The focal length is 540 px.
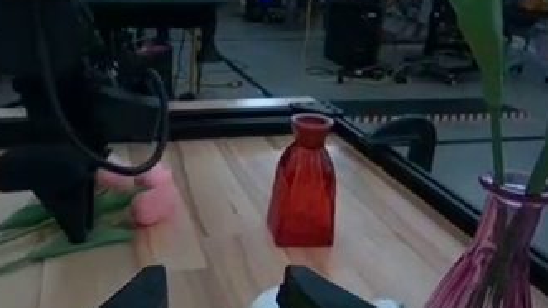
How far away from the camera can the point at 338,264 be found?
466mm

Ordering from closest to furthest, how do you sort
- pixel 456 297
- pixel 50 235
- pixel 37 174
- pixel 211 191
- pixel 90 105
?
pixel 456 297 < pixel 37 174 < pixel 90 105 < pixel 50 235 < pixel 211 191

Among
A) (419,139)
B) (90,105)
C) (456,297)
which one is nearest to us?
(456,297)

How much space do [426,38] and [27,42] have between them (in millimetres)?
4559

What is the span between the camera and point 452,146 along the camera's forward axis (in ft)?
10.34

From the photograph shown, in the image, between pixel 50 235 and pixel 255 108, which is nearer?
pixel 50 235

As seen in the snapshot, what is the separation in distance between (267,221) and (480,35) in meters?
0.29

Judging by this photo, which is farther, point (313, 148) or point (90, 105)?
point (313, 148)

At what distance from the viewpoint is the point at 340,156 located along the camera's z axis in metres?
0.70

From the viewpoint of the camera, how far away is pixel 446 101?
12.386ft

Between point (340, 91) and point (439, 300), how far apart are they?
3559 mm

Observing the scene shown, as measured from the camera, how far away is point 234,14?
538.8 cm

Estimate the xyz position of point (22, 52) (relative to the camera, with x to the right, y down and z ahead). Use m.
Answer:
(-0.156, -0.064, 0.319)

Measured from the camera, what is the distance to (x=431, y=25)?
4534 mm

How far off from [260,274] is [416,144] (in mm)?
362

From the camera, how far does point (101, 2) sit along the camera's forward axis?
1.01 meters

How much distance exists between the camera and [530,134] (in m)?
3.36

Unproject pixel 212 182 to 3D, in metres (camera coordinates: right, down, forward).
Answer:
(-0.069, 0.032, 0.595)

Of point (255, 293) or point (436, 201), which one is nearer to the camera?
point (255, 293)

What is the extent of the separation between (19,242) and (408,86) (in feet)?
12.67

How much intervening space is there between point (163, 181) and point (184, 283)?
0.13 metres

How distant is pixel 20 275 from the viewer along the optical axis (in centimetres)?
39.6

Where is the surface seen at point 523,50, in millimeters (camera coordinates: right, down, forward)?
(1821, -755, 4449)
